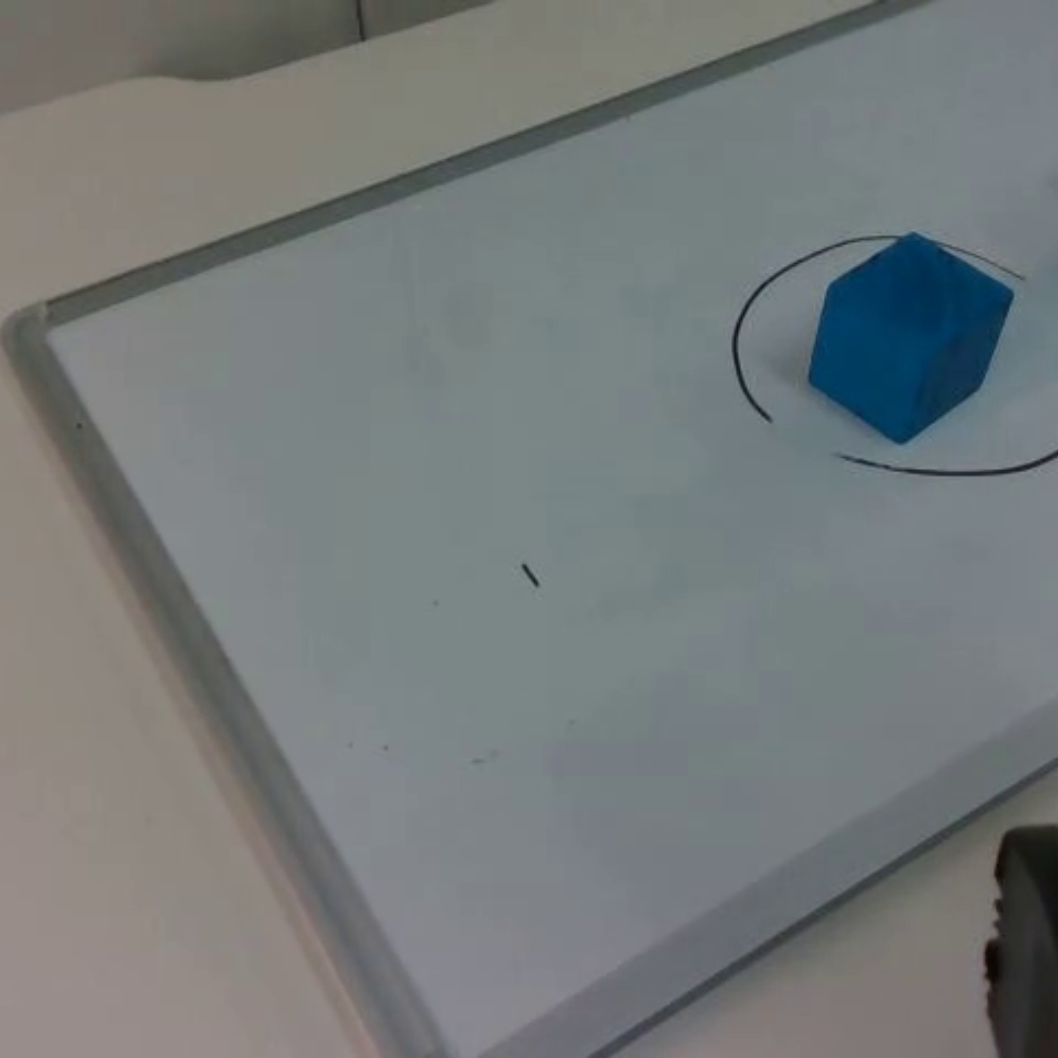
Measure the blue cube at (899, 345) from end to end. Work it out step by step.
Real size ≈ 6.8 cm
Endpoints: (858, 414), (953, 255)
Size in pixels = √((953 − 858)² + (414 − 255)²) = 185 px
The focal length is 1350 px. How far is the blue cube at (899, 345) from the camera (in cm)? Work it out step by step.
Depth = focal length × real size ÷ size in pixels = 1350 × 6.8 ÷ 185 = 49.6 cm
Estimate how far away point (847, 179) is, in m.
0.63
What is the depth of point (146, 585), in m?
0.48
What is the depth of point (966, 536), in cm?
49.4
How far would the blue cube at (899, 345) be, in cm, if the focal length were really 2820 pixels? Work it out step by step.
Depth = focal length × real size ÷ size in pixels = 2820 × 6.8 ÷ 185 = 103.7 cm
